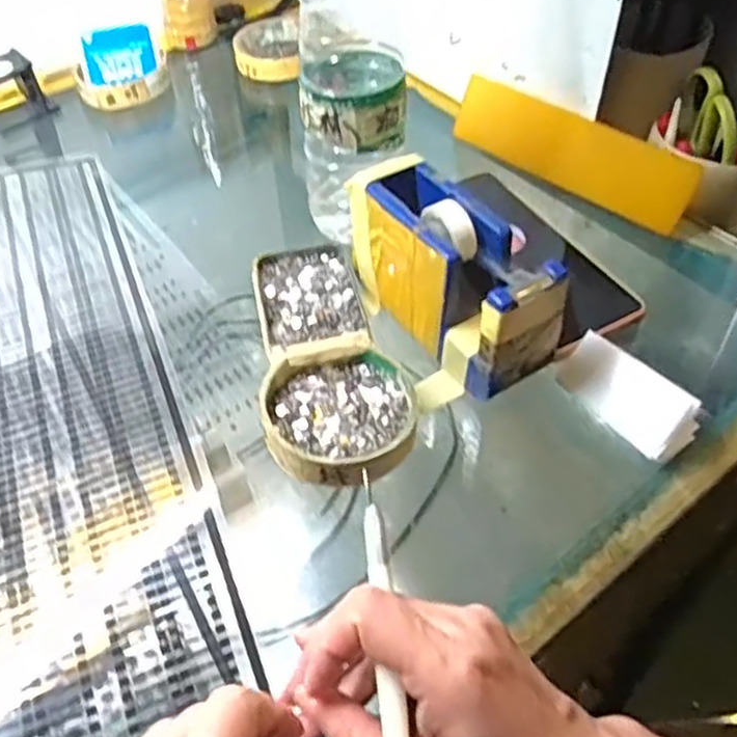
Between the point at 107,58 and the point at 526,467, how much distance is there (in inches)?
22.63

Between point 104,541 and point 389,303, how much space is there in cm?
20.9

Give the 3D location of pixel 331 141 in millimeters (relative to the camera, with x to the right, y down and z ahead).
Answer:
(-23, -139, 456)

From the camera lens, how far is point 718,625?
3.644 feet

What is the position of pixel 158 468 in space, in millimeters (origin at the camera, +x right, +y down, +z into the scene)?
(-107, 50, 384)

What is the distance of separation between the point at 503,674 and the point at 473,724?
2.3 centimetres

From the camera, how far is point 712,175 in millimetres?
527

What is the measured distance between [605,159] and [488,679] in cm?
38.6

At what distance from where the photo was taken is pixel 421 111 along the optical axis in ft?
2.147

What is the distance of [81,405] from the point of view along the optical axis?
1.365 feet

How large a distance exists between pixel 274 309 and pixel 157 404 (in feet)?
0.307

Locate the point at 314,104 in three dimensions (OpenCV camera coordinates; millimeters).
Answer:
(-33, -158, 442)

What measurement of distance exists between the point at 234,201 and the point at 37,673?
0.613 m

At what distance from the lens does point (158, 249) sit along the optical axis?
0.520 meters

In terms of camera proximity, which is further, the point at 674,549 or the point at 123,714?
the point at 674,549

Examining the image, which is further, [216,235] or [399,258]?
[216,235]

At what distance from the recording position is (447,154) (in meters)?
0.653

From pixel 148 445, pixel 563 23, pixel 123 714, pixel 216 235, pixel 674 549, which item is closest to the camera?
pixel 123 714

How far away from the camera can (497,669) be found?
0.284 metres

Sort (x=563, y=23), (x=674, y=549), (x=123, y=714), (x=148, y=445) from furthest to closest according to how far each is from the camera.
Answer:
(x=674, y=549) → (x=563, y=23) → (x=148, y=445) → (x=123, y=714)

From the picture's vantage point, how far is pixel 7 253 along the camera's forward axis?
19.84 inches

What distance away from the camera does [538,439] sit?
0.814m

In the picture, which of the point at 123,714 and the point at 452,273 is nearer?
the point at 123,714
